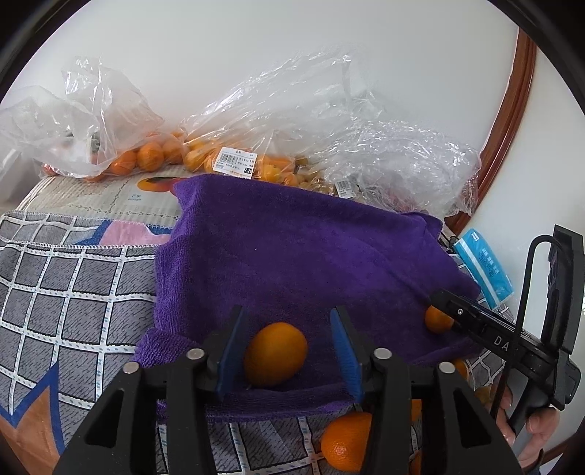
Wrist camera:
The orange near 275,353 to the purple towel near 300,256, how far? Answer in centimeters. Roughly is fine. 11
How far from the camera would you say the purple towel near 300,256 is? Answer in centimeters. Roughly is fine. 21
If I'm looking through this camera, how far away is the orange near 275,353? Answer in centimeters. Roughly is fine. 11
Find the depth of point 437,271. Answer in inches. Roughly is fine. 11
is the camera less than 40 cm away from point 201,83 Yep
